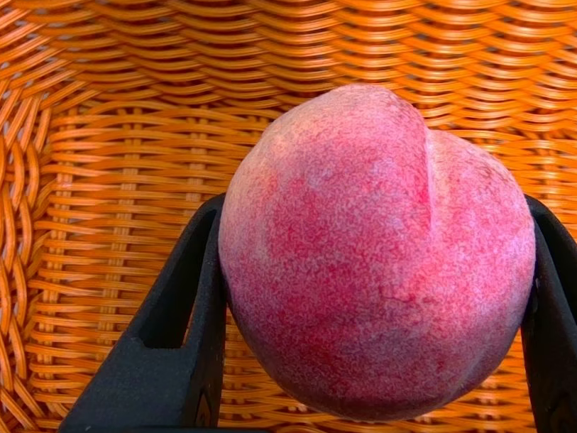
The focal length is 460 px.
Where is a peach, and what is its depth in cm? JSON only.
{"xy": [377, 228], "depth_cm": 7.8}
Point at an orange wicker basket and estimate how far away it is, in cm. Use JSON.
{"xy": [81, 88], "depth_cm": 17.2}
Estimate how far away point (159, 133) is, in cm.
17.8
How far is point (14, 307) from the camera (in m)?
0.17
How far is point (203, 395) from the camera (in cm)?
8.1
